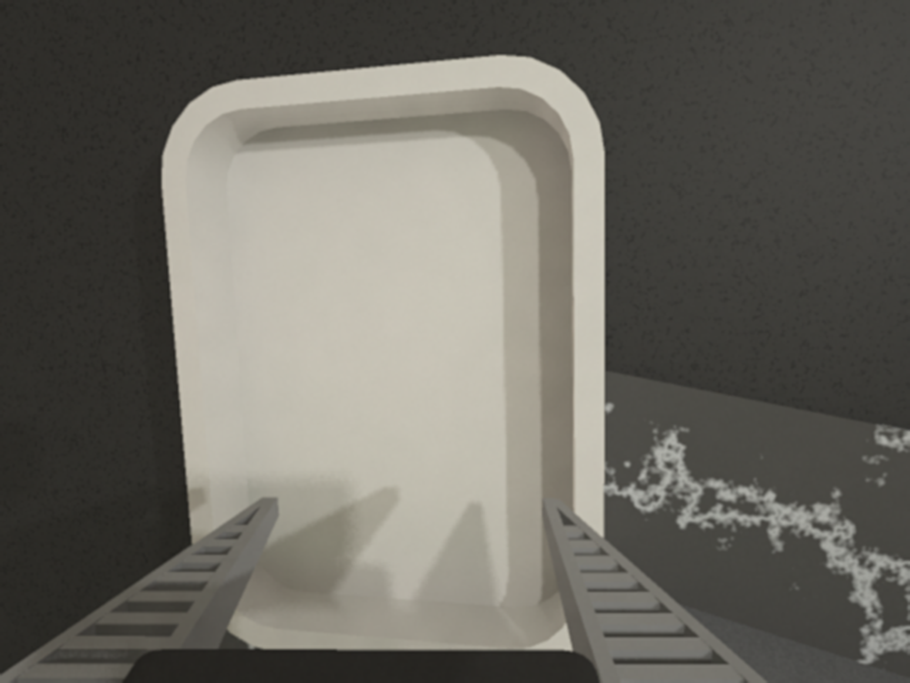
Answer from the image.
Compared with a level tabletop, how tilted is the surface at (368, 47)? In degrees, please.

0

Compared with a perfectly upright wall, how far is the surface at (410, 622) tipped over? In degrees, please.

0

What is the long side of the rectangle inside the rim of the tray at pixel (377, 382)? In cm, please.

16.3

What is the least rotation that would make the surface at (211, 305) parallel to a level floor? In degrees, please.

90

